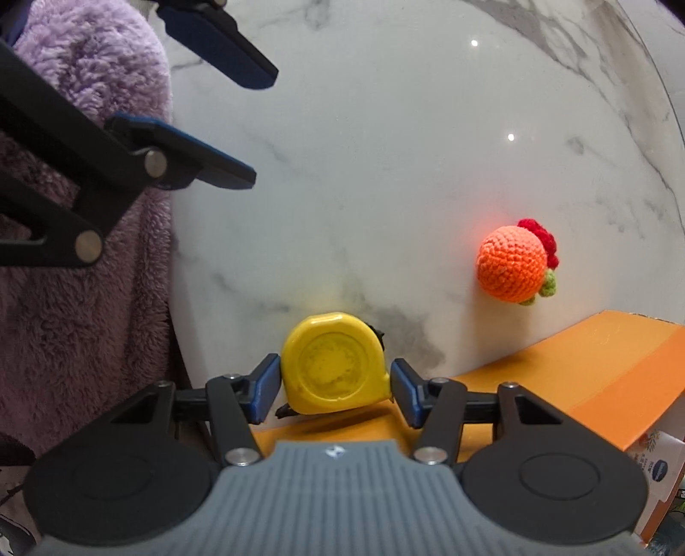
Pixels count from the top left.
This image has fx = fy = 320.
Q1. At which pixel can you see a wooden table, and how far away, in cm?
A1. not found

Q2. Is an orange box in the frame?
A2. yes

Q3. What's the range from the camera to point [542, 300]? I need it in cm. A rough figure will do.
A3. 18 centimetres

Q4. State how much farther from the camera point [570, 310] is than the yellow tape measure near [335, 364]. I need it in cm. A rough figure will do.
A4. 5 centimetres

